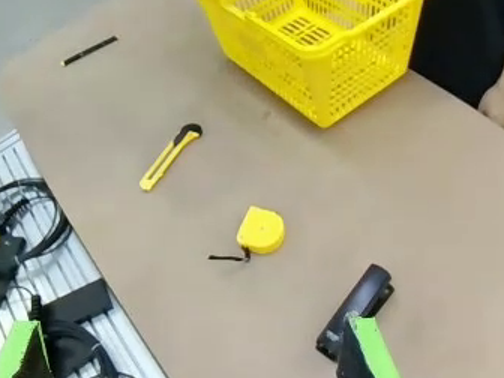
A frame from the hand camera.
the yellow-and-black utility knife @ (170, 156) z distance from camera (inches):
33.9
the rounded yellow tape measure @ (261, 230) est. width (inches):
2.5
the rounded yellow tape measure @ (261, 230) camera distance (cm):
70.9
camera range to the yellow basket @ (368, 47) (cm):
71.7
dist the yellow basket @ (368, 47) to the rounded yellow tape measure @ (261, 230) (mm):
292
